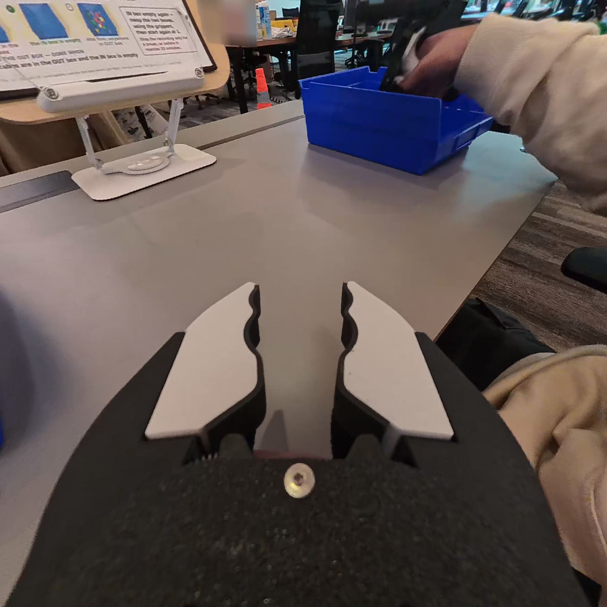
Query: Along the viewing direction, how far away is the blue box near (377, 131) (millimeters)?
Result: Looks like 420 mm.
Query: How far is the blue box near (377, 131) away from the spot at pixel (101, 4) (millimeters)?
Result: It's about 398 mm.
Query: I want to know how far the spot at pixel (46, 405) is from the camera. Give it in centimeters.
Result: Approximately 18.5 cm.
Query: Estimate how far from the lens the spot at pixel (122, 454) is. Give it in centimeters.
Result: Close to 5.7 cm.
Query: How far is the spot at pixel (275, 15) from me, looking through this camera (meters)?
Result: Somewhere near 3.302 m.
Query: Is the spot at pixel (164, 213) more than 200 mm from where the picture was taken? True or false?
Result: true
